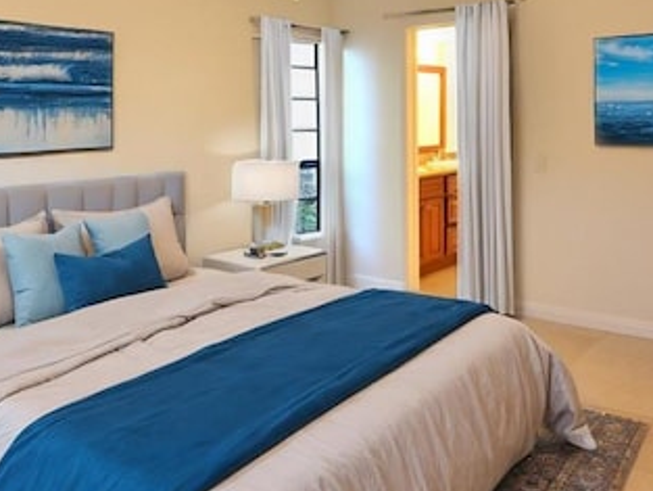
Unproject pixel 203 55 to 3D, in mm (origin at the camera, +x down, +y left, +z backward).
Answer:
(-1333, 865, -4553)

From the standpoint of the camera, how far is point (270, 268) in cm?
448

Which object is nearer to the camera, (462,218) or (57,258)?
(57,258)

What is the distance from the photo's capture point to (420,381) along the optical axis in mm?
2311

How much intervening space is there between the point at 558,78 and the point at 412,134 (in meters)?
1.23

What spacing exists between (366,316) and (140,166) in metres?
2.07

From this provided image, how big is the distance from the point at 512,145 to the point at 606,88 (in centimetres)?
73

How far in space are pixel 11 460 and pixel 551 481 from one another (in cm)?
203

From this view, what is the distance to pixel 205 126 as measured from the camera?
463cm

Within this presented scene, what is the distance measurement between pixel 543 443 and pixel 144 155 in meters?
2.81

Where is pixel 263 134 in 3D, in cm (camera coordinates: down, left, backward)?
(-84, 48, -500)

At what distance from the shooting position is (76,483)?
68.7 inches

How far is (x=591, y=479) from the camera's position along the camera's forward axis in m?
2.85

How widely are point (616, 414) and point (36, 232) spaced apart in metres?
3.01

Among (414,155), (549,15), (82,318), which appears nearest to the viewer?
(82,318)

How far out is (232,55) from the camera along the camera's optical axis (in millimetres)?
4758

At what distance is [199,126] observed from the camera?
4589mm

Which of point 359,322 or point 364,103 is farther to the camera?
point 364,103

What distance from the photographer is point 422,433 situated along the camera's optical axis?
7.04ft

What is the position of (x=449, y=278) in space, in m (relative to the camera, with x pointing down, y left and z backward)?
(0.30, -1.16, -6.52)

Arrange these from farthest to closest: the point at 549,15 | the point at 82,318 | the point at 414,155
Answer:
the point at 414,155
the point at 549,15
the point at 82,318

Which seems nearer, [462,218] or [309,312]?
[309,312]

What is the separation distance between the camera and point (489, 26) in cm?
472
